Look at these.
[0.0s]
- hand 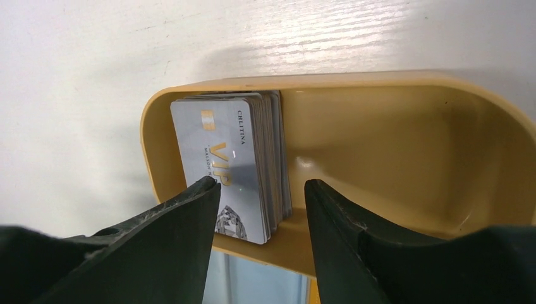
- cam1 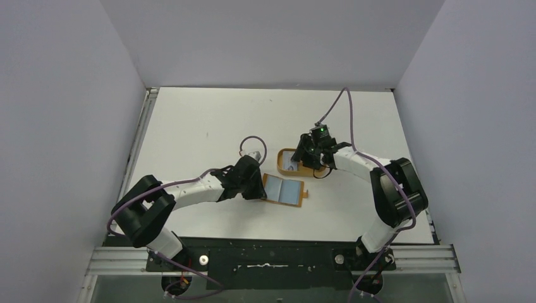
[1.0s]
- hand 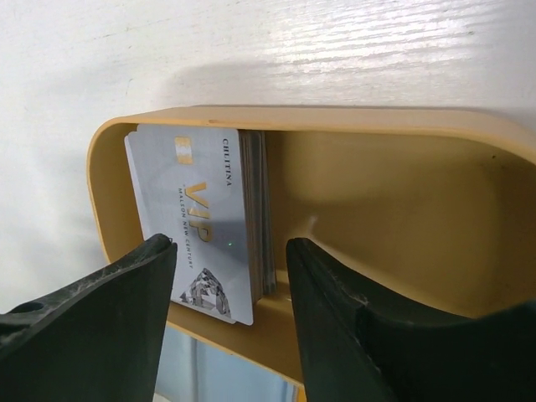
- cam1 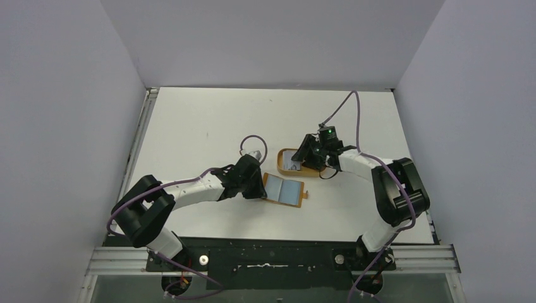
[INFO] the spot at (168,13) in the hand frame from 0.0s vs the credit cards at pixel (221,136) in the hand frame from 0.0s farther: the spot at (168,13) in the hand frame from 0.0s
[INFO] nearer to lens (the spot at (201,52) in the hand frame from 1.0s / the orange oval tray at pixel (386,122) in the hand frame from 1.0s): the orange oval tray at pixel (386,122) in the hand frame from 1.0s
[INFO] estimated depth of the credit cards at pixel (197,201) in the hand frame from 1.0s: 15 cm
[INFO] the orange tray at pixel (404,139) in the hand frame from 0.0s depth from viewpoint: 14 cm
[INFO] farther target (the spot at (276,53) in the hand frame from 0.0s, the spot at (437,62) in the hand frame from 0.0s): the spot at (276,53) in the hand frame from 0.0s
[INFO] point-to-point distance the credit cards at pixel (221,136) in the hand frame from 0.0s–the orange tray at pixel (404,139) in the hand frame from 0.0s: 10 cm
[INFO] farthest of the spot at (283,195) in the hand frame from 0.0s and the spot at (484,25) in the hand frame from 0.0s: the spot at (283,195) in the hand frame from 0.0s
